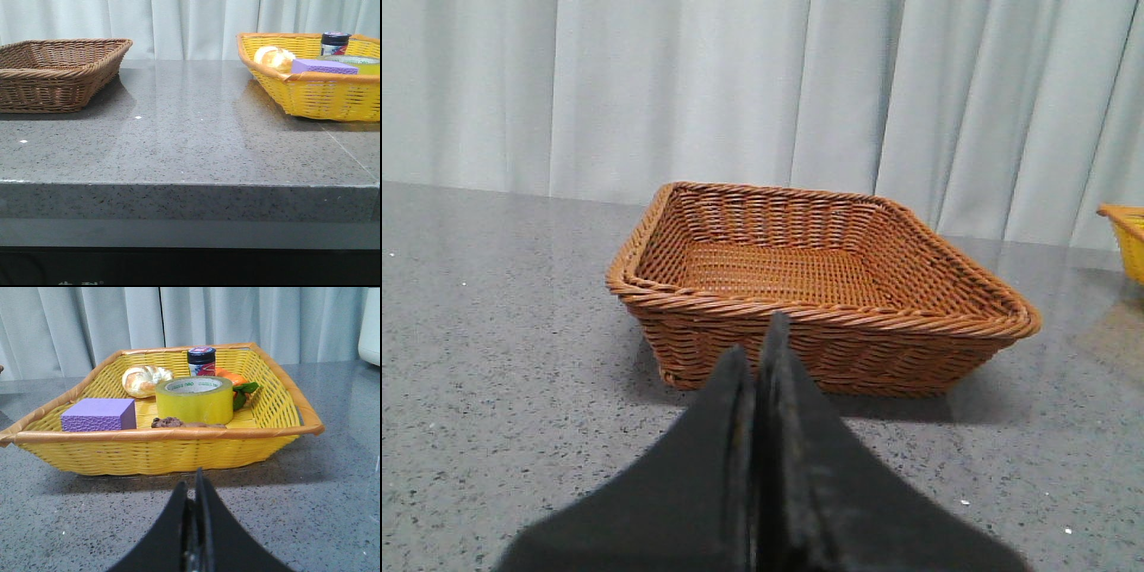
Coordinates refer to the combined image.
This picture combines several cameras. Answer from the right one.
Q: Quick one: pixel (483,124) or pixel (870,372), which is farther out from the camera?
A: pixel (483,124)
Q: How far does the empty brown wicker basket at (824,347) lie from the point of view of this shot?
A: 0.314 metres
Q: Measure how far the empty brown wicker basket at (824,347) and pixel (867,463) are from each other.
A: 0.238 metres
